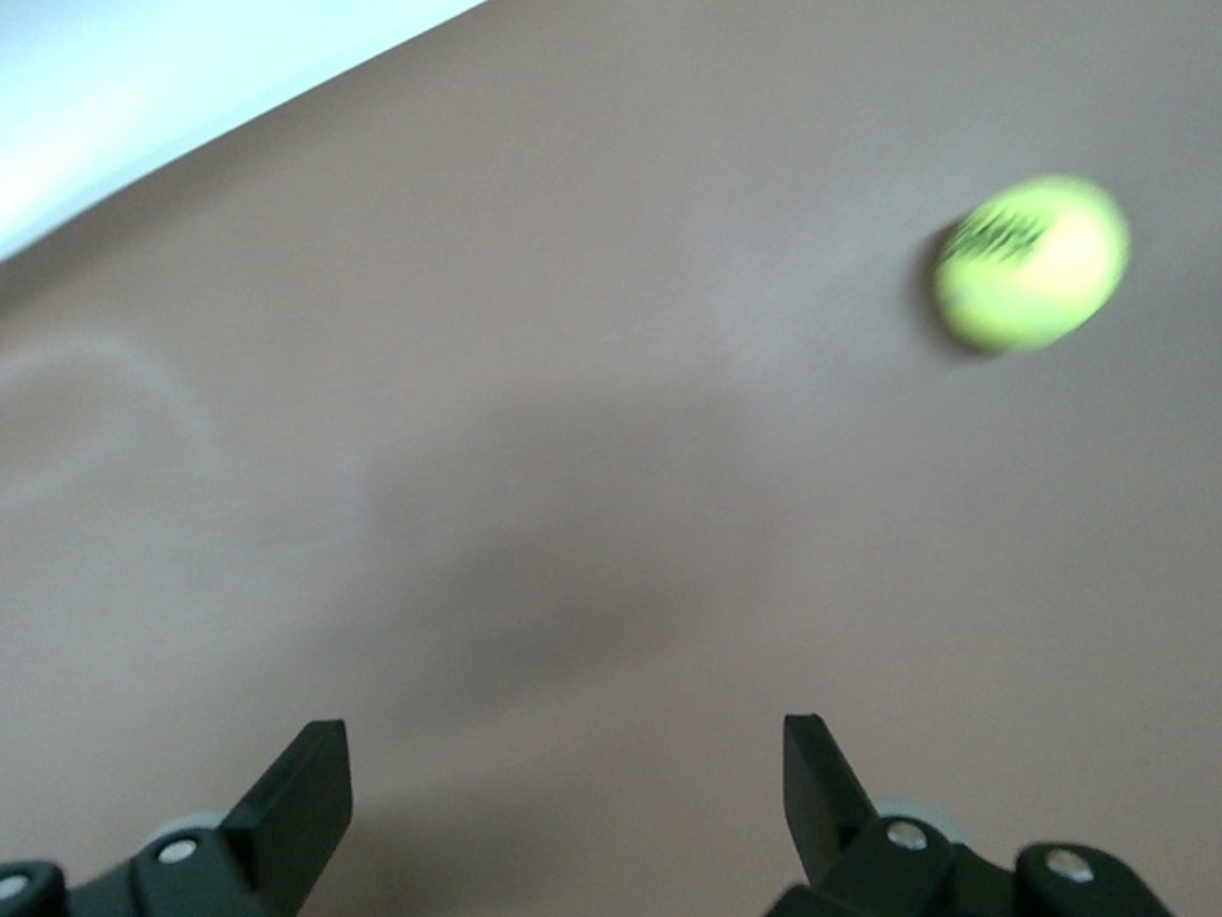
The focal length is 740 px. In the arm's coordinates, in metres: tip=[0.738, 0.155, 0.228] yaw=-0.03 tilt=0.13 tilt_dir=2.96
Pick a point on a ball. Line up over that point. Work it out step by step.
Ball: at (1030, 262)
Going straight down, the gripper lands at: (646, 533)
Error right in the picture ≈ 0.161 m
Error up in the picture ≈ 0.125 m
Picture right, in the arm's axes = (cos(yaw), sin(yaw)) = (cos(-0.03), sin(-0.03)) = (1.000, -0.030)
Picture up, in the arm's axes = (-sin(yaw), cos(yaw)) = (0.030, 1.000)
Move = error right × picture right + error up × picture up = 0.161 × (1.000, -0.030) + 0.125 × (0.030, 1.000) = (0.165, 0.120) m
Target = tip + move = (0.738, 0.155) + (0.165, 0.120) = (0.903, 0.275) m
Distance to move = √(0.165² + 0.120²) = 0.204 m
Lined up already (within 0.02 m)? 0.204 ≥ 0.02, so no
